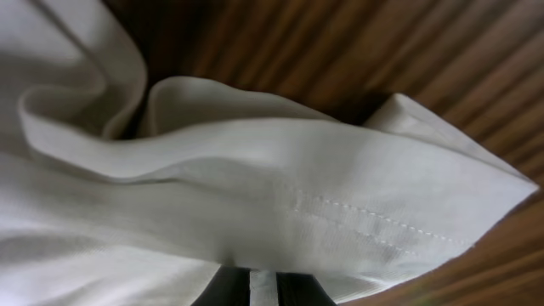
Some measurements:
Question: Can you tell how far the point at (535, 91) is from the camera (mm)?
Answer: 56

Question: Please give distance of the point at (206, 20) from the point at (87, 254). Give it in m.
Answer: 0.090

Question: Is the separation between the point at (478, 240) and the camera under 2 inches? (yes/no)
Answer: no

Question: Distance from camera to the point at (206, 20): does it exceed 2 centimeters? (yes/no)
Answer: yes

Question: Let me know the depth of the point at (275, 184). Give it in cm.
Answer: 7.3

